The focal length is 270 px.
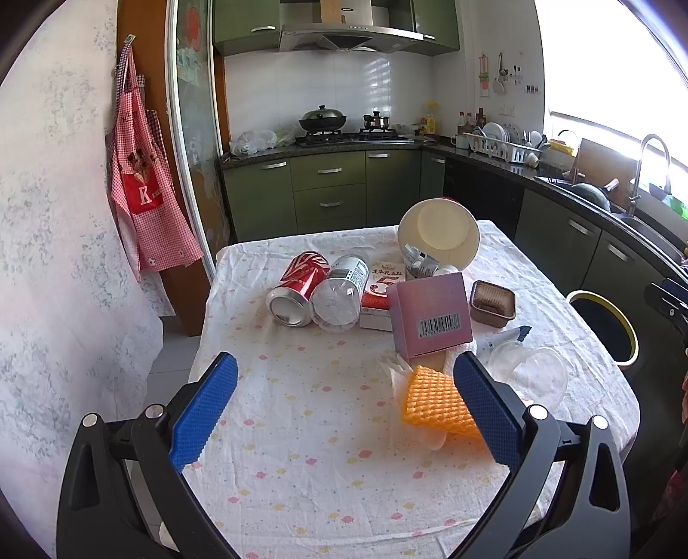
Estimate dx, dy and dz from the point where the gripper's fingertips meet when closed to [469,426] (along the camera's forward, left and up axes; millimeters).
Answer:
(54, -110, -88)

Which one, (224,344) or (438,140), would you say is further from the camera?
(438,140)

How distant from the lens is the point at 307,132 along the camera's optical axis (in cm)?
162.9

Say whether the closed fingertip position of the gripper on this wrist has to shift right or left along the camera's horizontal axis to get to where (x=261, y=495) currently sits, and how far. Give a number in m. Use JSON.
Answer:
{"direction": "left", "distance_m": 0.072}

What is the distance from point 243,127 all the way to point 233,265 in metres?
1.717

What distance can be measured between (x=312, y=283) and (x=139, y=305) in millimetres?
931

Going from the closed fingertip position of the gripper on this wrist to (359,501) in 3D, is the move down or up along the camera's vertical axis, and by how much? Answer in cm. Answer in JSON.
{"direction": "down", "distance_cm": 15.1}

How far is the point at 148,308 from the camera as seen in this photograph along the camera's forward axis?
922mm

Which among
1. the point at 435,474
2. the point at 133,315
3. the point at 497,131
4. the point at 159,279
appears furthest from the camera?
the point at 497,131

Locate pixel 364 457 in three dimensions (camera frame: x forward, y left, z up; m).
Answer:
(0.205, -0.021, -0.160)

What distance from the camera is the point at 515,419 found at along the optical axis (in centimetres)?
6.0

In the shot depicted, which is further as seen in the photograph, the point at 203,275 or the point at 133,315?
the point at 203,275

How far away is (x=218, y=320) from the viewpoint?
36.4 cm

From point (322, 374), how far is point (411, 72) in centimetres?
241.4

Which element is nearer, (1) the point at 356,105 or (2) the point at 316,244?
(2) the point at 316,244

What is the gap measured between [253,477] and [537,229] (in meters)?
1.178

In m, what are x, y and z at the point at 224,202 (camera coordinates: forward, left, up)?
(1.466, 0.723, 0.502)

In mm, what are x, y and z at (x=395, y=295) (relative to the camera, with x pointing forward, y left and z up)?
(265, -54, -12)

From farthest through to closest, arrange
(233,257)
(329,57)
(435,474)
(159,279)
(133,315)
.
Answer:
(329,57)
(159,279)
(133,315)
(233,257)
(435,474)

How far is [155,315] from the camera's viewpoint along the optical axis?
98.3 cm

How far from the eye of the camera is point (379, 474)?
190 mm

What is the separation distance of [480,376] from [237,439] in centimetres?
24.0

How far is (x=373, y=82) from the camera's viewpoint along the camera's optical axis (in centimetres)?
166.2

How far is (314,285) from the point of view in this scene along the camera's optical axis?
33.9cm

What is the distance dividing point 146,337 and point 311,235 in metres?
0.869

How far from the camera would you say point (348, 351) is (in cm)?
31.4

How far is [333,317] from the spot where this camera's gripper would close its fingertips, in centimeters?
18.0
